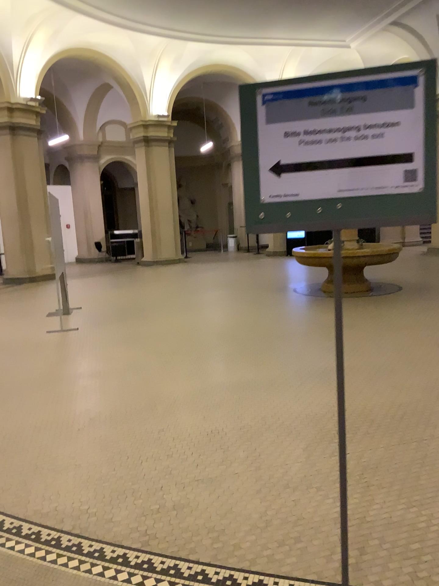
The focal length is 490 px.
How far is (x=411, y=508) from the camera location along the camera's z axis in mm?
2389

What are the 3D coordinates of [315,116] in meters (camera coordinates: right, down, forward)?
(0.26, -0.45, 1.29)

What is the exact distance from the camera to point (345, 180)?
4.26 ft

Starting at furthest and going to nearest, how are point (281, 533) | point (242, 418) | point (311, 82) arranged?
1. point (242, 418)
2. point (281, 533)
3. point (311, 82)

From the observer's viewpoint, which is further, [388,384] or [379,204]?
[388,384]

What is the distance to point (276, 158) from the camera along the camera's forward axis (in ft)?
4.36

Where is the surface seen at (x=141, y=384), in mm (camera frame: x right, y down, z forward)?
(-696, 888, 4414)

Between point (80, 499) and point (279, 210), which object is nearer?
point (279, 210)

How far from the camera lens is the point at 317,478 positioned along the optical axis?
8.82 ft

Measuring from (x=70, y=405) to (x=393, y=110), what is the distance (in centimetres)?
353

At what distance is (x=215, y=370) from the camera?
15.4 feet

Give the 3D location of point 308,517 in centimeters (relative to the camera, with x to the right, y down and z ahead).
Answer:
(44, 111, 236)

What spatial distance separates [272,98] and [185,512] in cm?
203

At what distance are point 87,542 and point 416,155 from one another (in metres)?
2.14

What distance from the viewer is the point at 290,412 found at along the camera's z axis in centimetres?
362

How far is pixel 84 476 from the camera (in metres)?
2.86

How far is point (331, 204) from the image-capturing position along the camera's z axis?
1.31m

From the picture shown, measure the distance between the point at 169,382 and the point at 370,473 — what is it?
2169mm

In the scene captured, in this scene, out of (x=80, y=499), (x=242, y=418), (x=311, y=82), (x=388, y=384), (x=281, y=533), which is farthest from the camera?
(x=388, y=384)

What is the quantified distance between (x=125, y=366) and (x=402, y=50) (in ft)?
13.3

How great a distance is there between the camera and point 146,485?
8.95 ft

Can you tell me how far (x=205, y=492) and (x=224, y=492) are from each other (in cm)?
10

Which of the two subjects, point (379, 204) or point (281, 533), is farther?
point (281, 533)
